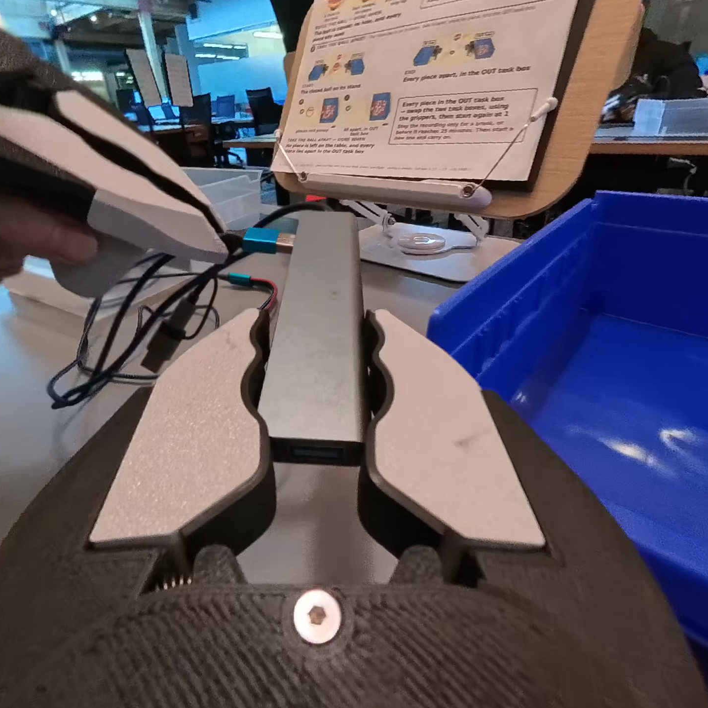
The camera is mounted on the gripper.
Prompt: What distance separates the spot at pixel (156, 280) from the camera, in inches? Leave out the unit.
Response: 17.5

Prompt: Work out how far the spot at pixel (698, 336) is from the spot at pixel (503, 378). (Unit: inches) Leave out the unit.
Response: 8.0

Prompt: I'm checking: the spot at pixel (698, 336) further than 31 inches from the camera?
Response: Nope

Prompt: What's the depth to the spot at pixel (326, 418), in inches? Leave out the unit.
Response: 3.7

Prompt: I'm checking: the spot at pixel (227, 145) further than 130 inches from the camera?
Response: Nope

